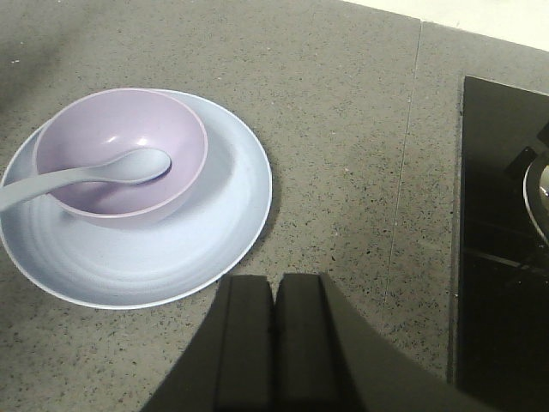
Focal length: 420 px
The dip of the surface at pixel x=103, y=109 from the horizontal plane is 70 degrees.
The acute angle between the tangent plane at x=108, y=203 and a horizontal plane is 7 degrees.
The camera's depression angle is 56 degrees.
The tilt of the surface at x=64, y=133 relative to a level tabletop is 72 degrees.
